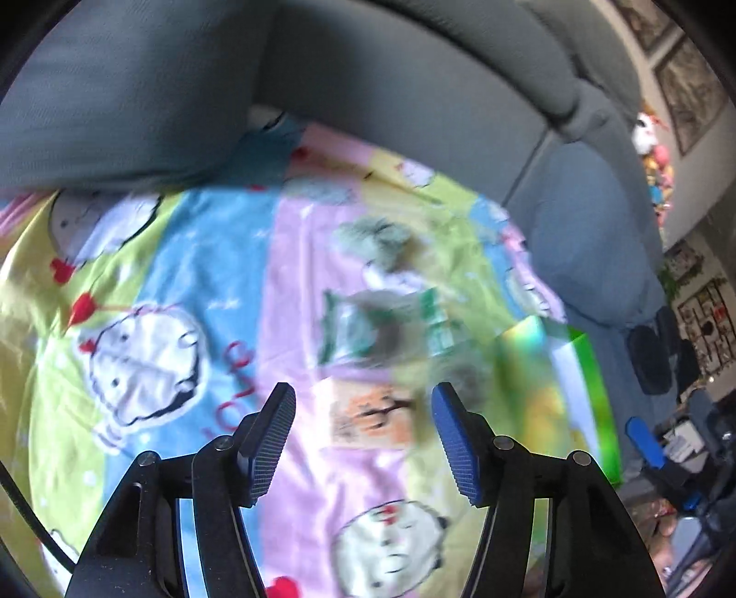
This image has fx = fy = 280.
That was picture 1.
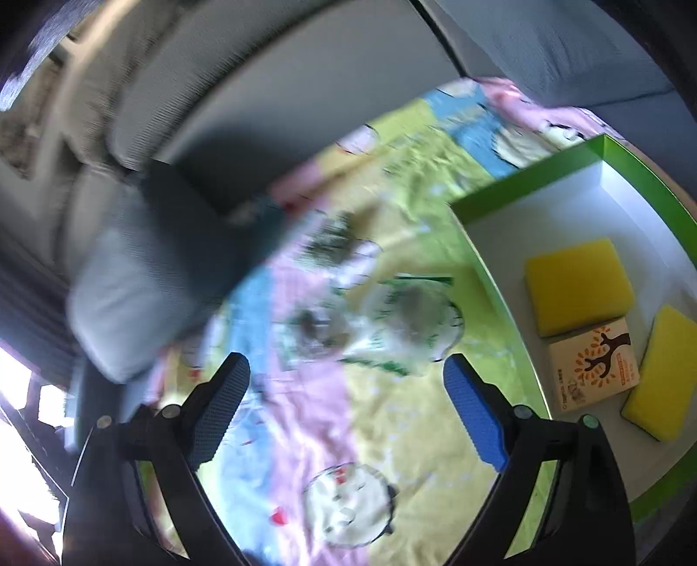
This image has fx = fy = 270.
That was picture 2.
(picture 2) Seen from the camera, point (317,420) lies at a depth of 25 centimeters.
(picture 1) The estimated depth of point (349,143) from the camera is 42 centimeters.
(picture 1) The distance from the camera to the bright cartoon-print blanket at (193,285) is 22 centimeters.
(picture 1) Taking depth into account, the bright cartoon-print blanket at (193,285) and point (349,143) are 35 centimeters apart.
